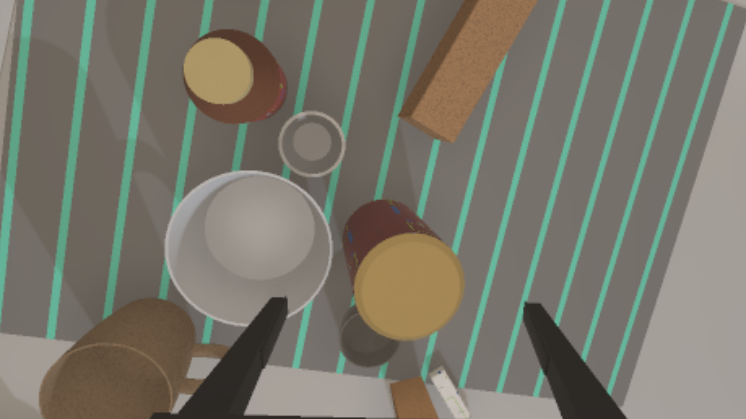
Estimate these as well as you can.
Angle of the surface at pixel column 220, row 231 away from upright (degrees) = 90
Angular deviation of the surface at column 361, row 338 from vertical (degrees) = 90
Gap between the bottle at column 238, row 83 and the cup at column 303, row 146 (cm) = 1.1
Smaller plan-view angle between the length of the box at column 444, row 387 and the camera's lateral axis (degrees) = 61
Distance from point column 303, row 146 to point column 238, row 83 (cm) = 14.0
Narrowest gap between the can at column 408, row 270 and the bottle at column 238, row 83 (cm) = 9.5
